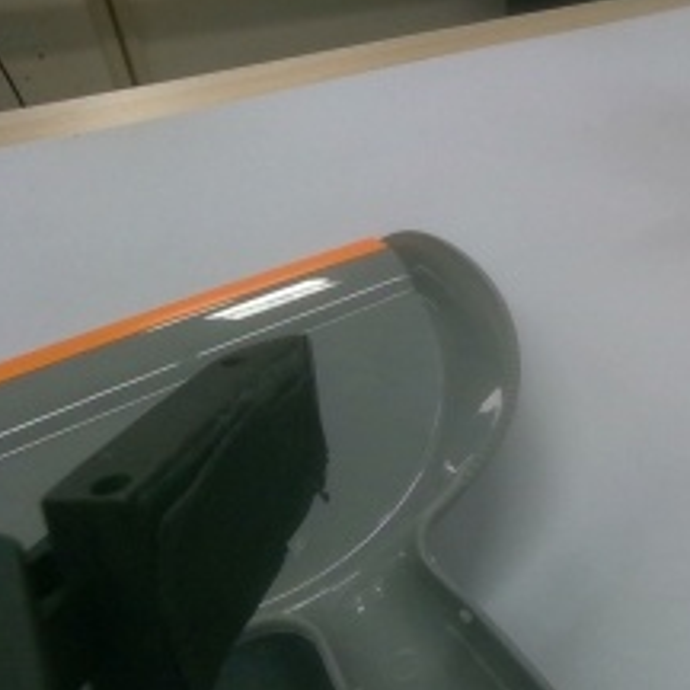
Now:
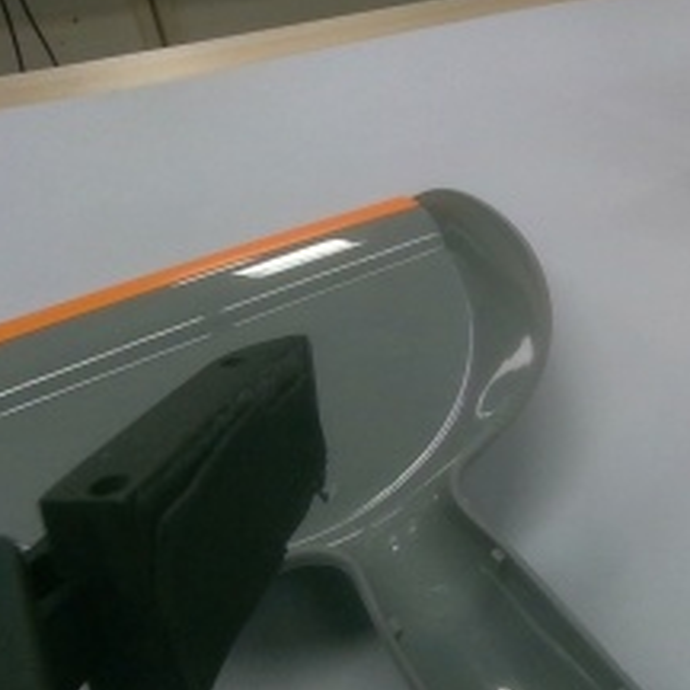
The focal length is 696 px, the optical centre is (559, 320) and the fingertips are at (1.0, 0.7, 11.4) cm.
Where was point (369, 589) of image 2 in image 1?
[332, 655]
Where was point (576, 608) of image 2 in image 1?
[543, 665]
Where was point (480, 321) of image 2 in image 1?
[450, 366]
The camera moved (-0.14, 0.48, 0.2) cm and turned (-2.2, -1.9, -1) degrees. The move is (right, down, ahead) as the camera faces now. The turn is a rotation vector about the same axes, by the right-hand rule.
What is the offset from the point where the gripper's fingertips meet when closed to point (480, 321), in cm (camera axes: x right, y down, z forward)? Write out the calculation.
Match in image 1: (450, 366)
Lens distortion: small, but the shift is too small to rely on once the turn is undone
Depth by eye: about 22.9 cm
Right of the camera = (x - centre x) * depth / focal length = (480 - 559) * 22.9 / 696 = -2.6 cm
Down from the camera = (y - centre y) * depth / focal length = (321 - 320) * 22.9 / 696 = 0.0 cm
From the fingertips = (right, down, depth) - fingertips = (-2.6, 0.0, 22.9) - (1.0, 0.7, 11.4) = (-3.6, -0.7, 11.5) cm
Between the fingers? no
